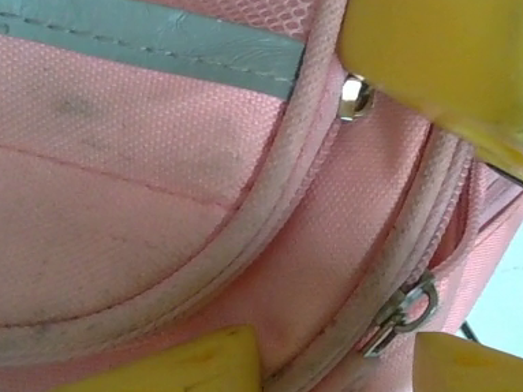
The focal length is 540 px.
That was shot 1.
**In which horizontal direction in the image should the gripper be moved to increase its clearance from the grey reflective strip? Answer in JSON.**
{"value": "right"}

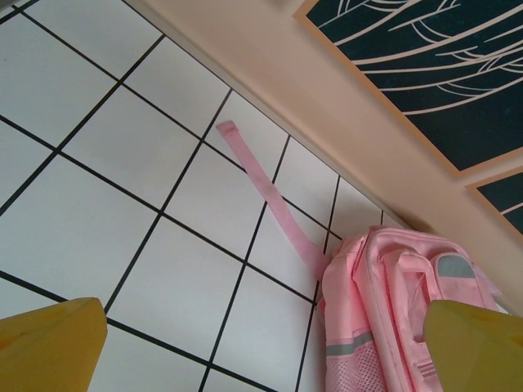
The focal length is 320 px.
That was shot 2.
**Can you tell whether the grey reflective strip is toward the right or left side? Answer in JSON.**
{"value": "right"}

